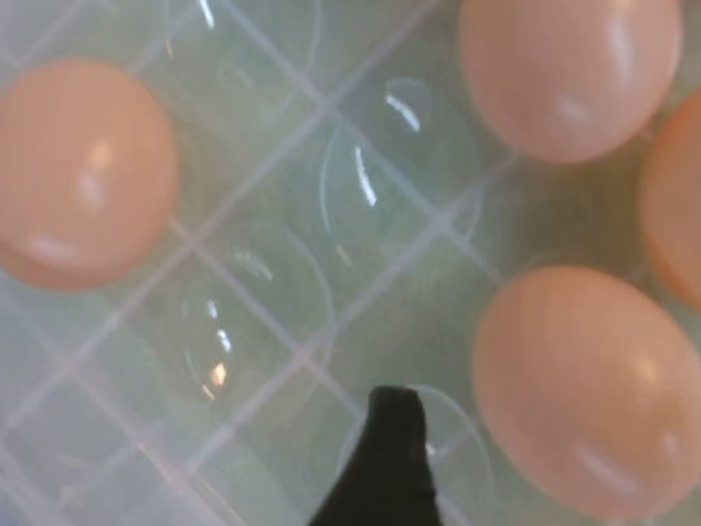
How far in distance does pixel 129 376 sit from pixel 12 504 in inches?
1.77

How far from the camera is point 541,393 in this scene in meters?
0.16

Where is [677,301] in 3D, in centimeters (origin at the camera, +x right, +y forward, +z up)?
(7.6, 19.0, -0.9)

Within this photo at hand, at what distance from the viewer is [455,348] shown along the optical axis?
0.662ft

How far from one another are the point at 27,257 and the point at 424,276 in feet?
0.30

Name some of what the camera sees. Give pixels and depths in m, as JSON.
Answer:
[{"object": "egg", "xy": [593, 389], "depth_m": 0.155}]

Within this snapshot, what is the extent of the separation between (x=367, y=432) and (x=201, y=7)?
0.14 meters

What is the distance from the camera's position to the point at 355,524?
74 mm

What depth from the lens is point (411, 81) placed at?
7.91 inches

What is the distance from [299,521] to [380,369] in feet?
0.15

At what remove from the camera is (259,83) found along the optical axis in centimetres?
20.5

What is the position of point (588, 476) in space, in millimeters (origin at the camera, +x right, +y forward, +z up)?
(47, 160, -42)

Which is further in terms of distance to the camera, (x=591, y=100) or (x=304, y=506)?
(x=304, y=506)

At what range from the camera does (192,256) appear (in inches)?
8.29

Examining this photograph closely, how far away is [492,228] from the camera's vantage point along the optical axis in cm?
19.9

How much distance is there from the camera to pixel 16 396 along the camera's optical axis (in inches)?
8.68

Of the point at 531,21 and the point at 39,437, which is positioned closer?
the point at 531,21

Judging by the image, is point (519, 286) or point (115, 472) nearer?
point (519, 286)
